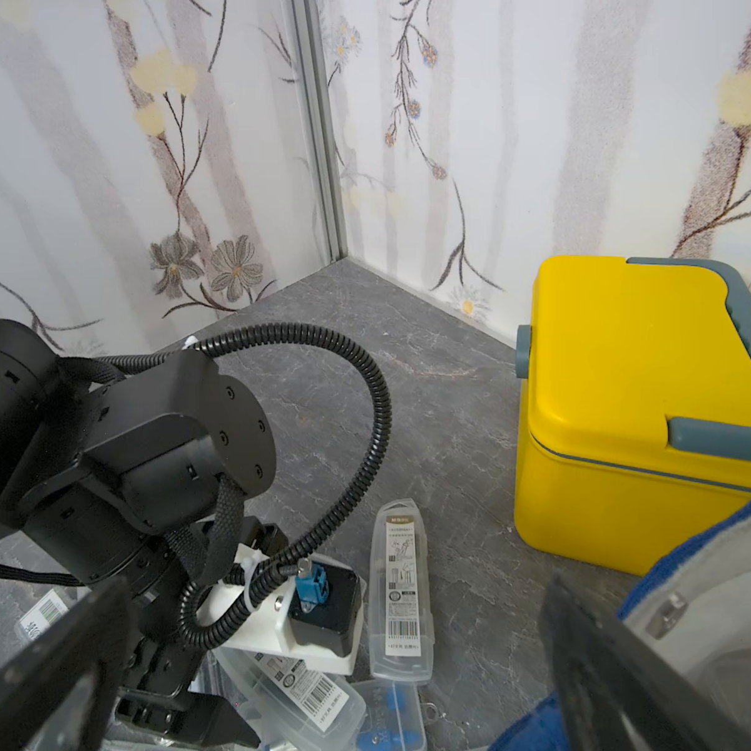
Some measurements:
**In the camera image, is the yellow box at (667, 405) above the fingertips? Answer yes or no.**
Yes

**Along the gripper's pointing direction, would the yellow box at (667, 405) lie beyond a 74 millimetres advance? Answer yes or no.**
Yes

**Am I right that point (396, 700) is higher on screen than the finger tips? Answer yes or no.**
No

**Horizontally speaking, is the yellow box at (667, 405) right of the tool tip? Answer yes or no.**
Yes

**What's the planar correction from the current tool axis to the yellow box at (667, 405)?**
216 millimetres right, then 55 millimetres down

